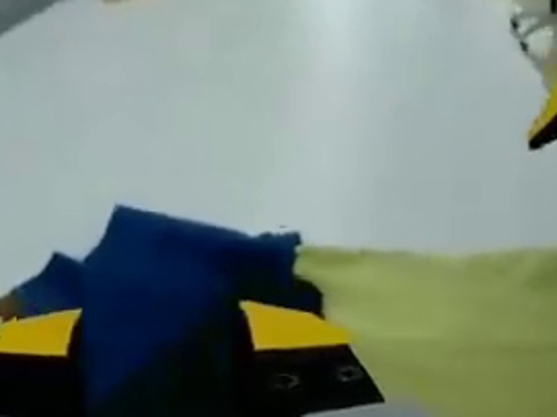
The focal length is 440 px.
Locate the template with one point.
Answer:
(508,339)

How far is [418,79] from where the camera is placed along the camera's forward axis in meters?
0.441

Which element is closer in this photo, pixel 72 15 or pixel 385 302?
pixel 385 302

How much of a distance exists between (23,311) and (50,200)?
0.143m

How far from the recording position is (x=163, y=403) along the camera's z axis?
0.705 feet

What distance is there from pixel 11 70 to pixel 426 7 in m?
0.759

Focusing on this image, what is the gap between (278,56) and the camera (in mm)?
537

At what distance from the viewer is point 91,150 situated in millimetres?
428

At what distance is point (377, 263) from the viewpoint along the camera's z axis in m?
0.275

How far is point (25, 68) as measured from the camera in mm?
687

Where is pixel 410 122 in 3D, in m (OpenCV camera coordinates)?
(0.124, -0.073, 0.388)

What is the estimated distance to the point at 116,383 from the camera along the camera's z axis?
224mm

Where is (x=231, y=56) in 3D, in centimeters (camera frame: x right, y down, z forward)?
(-6.0, -20.3, 55.9)

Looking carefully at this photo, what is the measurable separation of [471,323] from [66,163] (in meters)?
0.398

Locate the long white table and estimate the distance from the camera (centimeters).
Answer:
(313, 52), 53.1 centimeters

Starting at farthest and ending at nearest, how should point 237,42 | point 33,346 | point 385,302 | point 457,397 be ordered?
1. point 237,42
2. point 385,302
3. point 457,397
4. point 33,346

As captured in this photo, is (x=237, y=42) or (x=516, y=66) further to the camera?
(x=237, y=42)

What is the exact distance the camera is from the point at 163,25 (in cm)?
72.3

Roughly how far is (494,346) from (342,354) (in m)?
0.170
